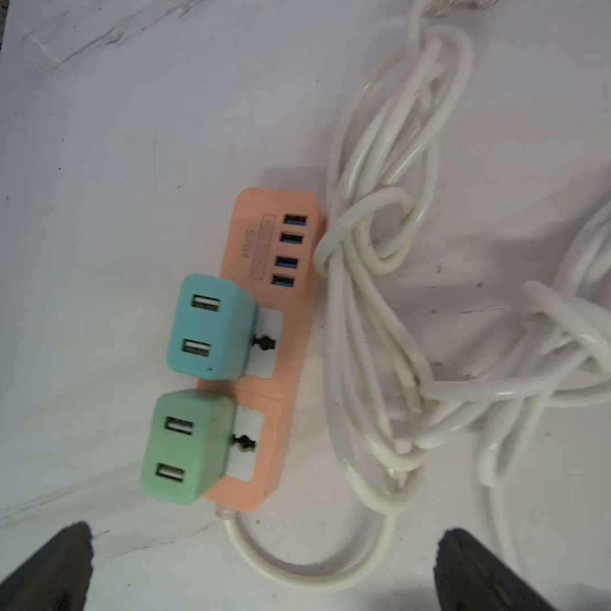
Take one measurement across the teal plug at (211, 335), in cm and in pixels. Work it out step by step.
Physical span ≈ 4.0 cm
Edges: (203, 378), (224, 279)
Span in pixels = √((224 − 203)² + (378 − 279)²) = 101 px
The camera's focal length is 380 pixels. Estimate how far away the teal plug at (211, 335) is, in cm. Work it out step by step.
Distance from the camera = focal length × physical span / span in pixels = 380 × 4.0 / 101 = 15.0 cm
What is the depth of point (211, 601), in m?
0.22
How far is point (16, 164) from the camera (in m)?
0.31
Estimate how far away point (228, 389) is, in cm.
20.2
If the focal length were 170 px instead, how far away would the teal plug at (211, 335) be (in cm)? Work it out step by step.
Distance from the camera = focal length × physical span / span in pixels = 170 × 4.0 / 101 = 6.7 cm
